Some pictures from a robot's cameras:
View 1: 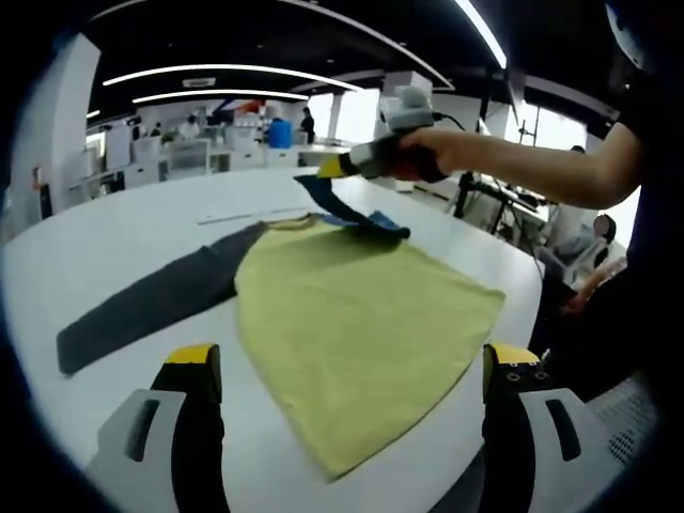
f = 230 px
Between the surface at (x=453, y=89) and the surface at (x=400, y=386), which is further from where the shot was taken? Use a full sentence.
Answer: From the camera's viewpoint, the farther of the surface at (x=400, y=386) and the surface at (x=453, y=89) is the surface at (x=453, y=89).
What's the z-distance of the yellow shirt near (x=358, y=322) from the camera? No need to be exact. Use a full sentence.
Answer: Measured from the camera, the yellow shirt near (x=358, y=322) is 253 mm away.
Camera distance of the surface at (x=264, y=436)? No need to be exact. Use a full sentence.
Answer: The distance from the camera to the surface at (x=264, y=436) is 123 mm.
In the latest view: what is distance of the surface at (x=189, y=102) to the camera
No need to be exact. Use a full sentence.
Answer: The z-distance from the camera to the surface at (x=189, y=102) is 3684 mm.
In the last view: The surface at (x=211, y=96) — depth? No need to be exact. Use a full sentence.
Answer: Measured from the camera, the surface at (x=211, y=96) is 3985 mm away.
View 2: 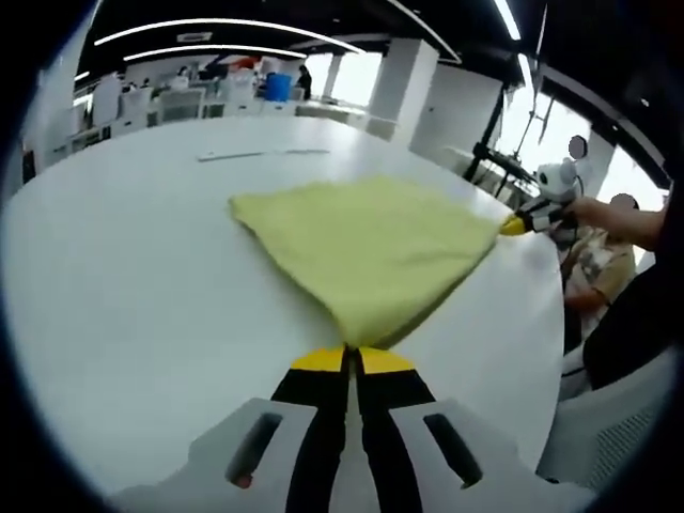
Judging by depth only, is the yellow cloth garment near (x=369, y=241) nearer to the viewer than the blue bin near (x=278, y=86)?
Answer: Yes
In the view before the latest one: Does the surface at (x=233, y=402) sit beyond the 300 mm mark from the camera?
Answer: No
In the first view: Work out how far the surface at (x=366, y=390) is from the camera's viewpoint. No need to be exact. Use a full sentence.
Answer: The z-distance from the camera to the surface at (x=366, y=390) is 175 mm.
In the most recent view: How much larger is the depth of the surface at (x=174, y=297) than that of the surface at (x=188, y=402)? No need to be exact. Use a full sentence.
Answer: The depth gap between the surface at (x=188, y=402) and the farther surface at (x=174, y=297) is 46 mm.
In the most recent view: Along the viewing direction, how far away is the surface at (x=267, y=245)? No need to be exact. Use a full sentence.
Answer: The distance from the camera to the surface at (x=267, y=245) is 181 mm.
